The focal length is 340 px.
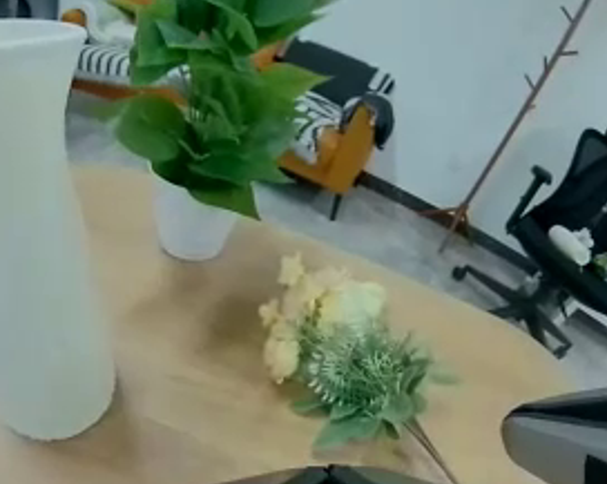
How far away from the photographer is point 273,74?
0.329 metres

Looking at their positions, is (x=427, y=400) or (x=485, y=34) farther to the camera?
(x=485, y=34)

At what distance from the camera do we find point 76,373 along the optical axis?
0.170 m

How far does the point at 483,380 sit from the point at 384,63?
177.7cm

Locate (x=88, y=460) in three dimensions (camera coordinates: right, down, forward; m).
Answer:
(-0.150, 0.143, 0.180)

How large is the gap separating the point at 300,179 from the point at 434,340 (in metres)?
1.486

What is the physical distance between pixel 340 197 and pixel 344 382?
1285 millimetres

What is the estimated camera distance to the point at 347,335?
251 mm

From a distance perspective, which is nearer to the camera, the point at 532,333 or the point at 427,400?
the point at 427,400

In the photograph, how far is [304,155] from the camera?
136.6cm

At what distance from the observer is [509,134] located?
1517 millimetres

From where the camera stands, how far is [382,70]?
1.728 meters

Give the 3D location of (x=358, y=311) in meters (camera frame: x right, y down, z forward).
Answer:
(0.044, 0.055, 0.262)

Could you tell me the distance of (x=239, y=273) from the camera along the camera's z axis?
385mm

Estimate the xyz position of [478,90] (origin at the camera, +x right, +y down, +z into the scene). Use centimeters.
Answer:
(90.1, -82.7, 161.7)

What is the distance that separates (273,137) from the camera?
357mm

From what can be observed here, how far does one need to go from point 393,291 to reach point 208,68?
36.0 centimetres

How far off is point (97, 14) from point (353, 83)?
1412mm

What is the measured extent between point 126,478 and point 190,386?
87 millimetres

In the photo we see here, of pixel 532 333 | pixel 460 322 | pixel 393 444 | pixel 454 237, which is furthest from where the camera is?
pixel 454 237

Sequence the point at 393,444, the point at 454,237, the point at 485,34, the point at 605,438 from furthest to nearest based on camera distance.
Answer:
the point at 454,237
the point at 485,34
the point at 393,444
the point at 605,438

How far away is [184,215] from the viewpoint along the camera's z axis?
13.37 inches

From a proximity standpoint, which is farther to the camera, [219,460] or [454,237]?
[454,237]
